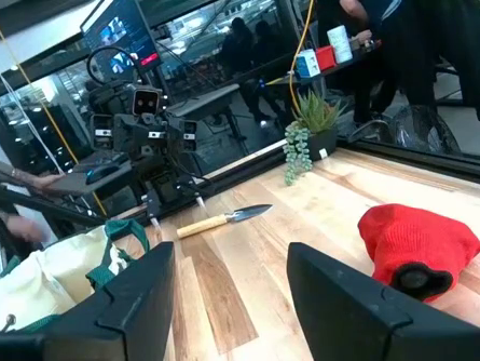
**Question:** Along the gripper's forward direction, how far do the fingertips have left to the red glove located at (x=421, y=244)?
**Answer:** 15.4 centimeters

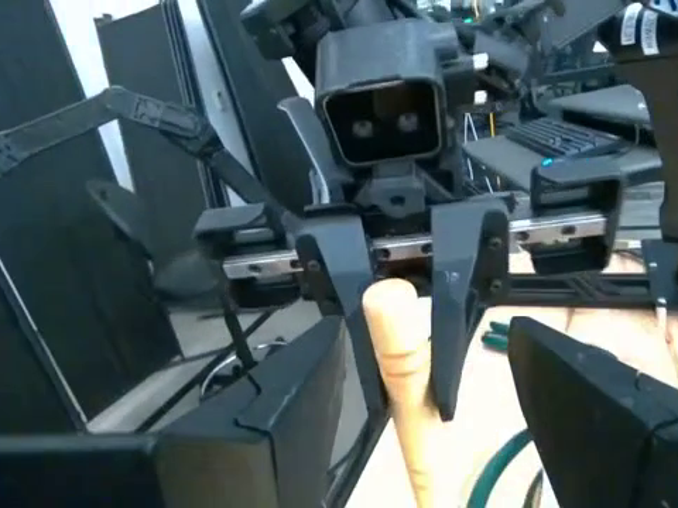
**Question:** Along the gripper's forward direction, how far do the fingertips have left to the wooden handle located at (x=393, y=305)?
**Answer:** 3.0 centimeters

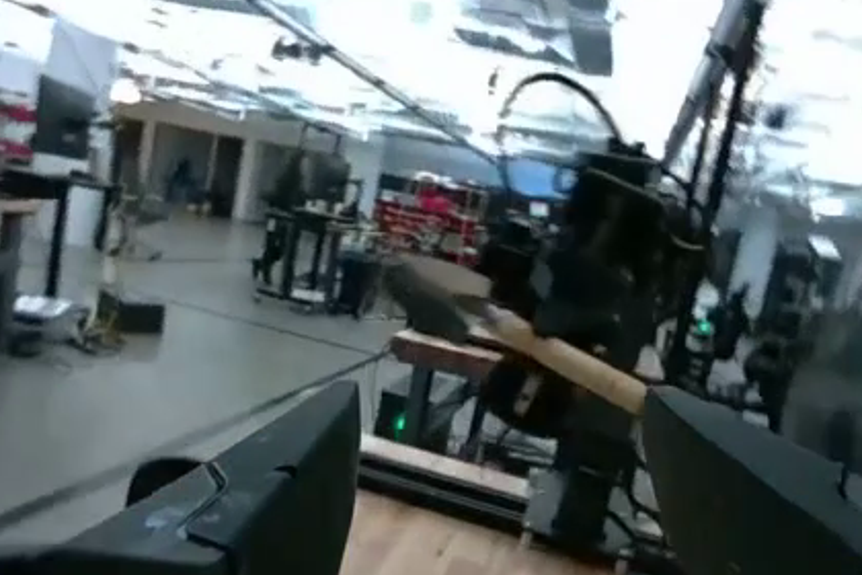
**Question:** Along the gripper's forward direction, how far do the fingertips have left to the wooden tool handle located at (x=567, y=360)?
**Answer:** 29.4 centimeters

